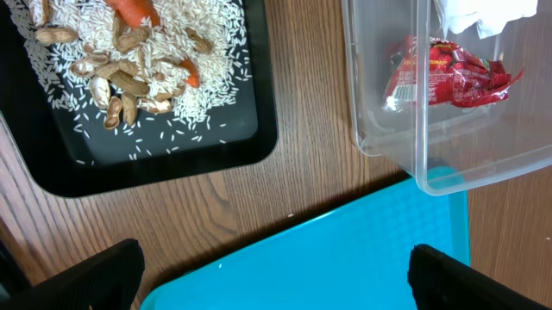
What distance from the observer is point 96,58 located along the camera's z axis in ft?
0.696

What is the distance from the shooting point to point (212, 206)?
28.7 cm

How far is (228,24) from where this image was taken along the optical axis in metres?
0.229

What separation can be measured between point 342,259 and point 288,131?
0.606 ft

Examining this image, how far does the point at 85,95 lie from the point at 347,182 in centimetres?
26.5

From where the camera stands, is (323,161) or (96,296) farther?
(323,161)

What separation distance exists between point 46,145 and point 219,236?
17.3 centimetres

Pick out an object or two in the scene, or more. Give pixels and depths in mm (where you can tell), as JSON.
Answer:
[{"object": "clear bin", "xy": [379, 146]}, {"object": "black bin", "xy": [173, 164], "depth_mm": 255}]

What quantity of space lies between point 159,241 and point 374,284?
285 mm

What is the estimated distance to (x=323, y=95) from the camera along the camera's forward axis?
27.7 centimetres

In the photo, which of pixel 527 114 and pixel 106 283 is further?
pixel 527 114

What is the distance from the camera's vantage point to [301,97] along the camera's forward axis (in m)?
0.273

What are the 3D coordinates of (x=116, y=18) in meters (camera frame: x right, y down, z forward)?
(-0.117, -0.100, 0.201)

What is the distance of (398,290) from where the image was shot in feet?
1.310

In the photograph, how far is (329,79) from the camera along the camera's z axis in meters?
0.274

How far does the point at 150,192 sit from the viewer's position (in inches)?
10.50

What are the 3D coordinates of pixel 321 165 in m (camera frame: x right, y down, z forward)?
(0.047, 0.011, 0.303)

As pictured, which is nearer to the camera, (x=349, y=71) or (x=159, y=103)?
(x=159, y=103)
